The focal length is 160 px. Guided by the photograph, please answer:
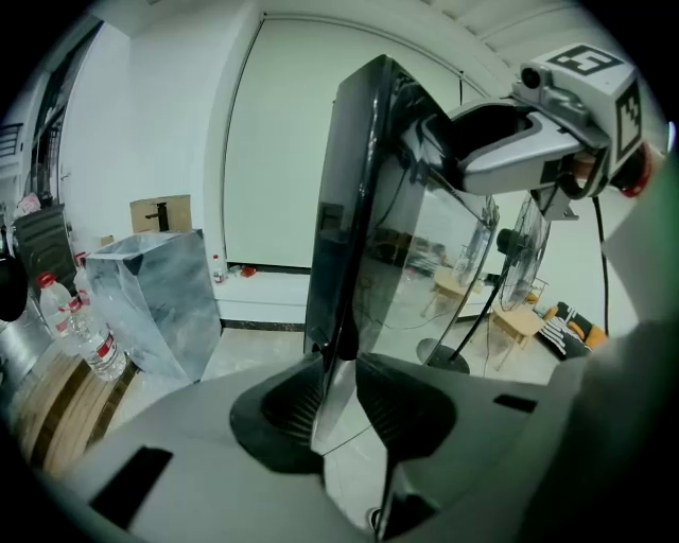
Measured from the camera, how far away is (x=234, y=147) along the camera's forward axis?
0.797 m

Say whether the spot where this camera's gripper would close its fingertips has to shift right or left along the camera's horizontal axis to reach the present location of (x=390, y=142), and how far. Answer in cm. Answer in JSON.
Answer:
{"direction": "right", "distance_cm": 1.8}

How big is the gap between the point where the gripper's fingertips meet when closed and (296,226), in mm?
1135

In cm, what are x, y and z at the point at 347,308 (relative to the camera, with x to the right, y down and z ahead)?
(0.5, 2.0, 8.9)

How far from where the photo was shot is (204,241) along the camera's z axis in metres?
0.808

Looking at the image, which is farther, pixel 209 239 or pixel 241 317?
pixel 241 317

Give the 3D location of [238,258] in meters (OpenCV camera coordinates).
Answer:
(-0.794, -0.119, 1.139)

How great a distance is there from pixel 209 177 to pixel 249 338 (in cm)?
117.9

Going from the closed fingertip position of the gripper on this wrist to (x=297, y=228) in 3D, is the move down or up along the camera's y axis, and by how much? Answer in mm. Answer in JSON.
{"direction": "up", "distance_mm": 382}

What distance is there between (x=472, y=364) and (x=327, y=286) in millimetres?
1825

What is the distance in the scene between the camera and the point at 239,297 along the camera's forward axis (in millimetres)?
1051

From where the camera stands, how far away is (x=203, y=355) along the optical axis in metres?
0.787

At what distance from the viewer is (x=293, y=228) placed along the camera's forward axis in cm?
112.8

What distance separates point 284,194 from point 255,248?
463 millimetres

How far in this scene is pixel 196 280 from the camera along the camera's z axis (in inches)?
29.97

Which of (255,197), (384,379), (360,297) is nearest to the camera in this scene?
(384,379)

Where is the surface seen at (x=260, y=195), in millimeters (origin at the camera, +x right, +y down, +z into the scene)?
(-544, -538, 981)

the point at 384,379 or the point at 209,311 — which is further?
the point at 209,311

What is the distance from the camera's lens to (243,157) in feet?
2.760

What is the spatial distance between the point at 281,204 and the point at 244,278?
649mm

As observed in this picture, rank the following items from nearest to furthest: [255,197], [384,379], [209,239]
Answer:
[384,379] < [209,239] < [255,197]

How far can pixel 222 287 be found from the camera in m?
1.018

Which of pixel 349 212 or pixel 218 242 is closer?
pixel 349 212

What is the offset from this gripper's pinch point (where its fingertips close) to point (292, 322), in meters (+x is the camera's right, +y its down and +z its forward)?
(-0.387, 0.350, 1.130)

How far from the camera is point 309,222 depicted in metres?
1.128

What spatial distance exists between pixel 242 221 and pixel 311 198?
52.6 centimetres
